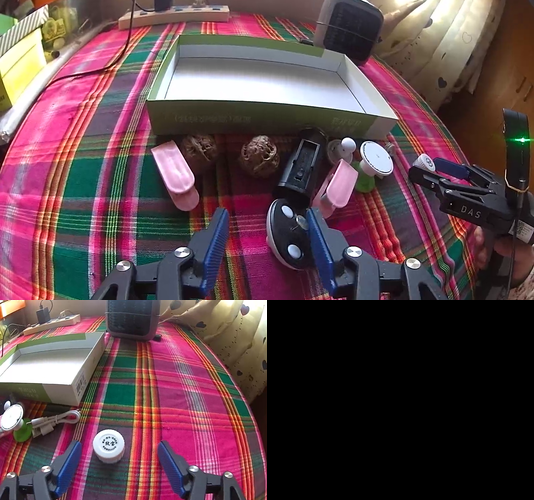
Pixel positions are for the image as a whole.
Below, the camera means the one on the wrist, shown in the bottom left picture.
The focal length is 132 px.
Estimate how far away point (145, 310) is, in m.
0.20
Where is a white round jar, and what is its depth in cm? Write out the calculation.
Position in the image: (109, 449)
Edge pixels: (92, 446), (124, 446)
Span in the image = 124 - 92 = 32 px
Physical span ≈ 2.6 cm
Distance from the camera = focal length × physical span / span in the image = 132 × 2.6 / 32 = 10.7 cm
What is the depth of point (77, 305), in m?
0.44
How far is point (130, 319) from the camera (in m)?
0.22
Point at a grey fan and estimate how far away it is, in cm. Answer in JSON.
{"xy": [133, 311], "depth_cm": 21.0}
